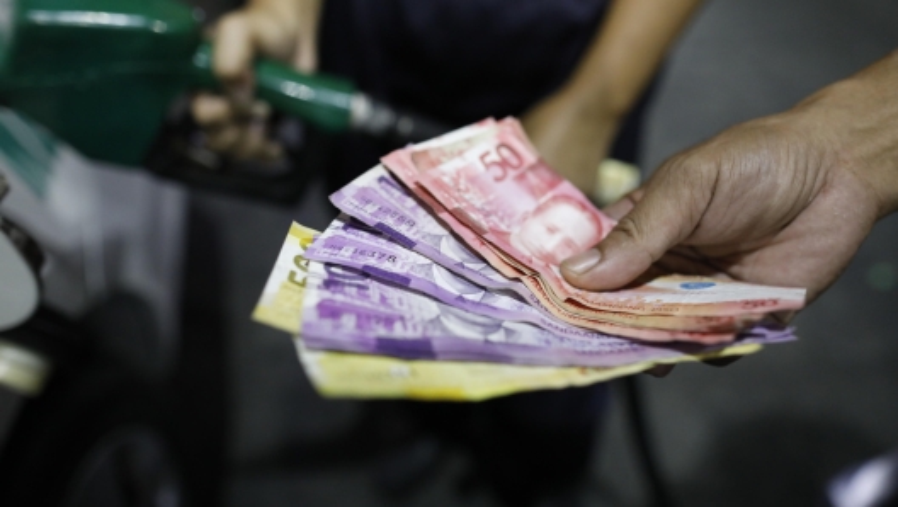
(1) Give me the range from the camera to the purple banknote at pixel (458, 330).
(A) 283 millimetres (B) 128 millimetres (C) 86 millimetres (D) 190 millimetres
Solution: (A) 283 millimetres
(2) Check whether the distance from the camera to the spot at (727, 344) is below 600 millimetres.
(A) No (B) Yes
Solution: (B) Yes
(3) How far away from the viewer does the spot at (805, 142) sit?
(A) 620 millimetres (B) 2066 millimetres (C) 1132 millimetres (D) 339 millimetres
Solution: (D) 339 millimetres
(4) Tell me the distance between the camera and the spot at (4, 51).
(A) 370 millimetres (B) 250 millimetres
Solution: (A) 370 millimetres
